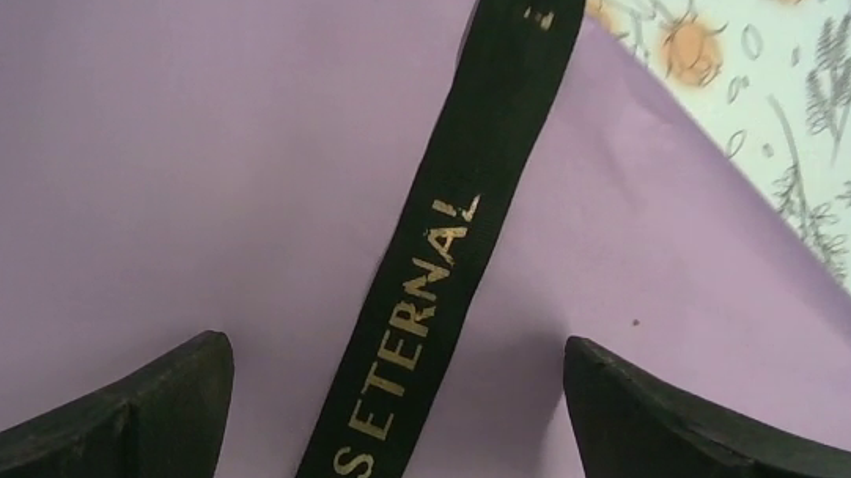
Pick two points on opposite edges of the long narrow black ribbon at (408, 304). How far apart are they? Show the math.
True size ≈ 2.3 cm
Edges: (370, 290), (461, 325)
Size in pixels = √((461 - 370)² + (325 - 290)²) = 97 px
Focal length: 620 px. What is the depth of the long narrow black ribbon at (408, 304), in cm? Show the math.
Distance = focal length × true size / size in pixels = 620 × 2.3 / 97 = 14.7 cm
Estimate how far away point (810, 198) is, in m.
0.20
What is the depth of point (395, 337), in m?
0.15
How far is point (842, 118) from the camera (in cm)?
19.4
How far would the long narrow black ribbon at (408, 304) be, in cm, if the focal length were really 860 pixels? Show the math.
Distance = focal length × true size / size in pixels = 860 × 2.3 / 97 = 20.4 cm
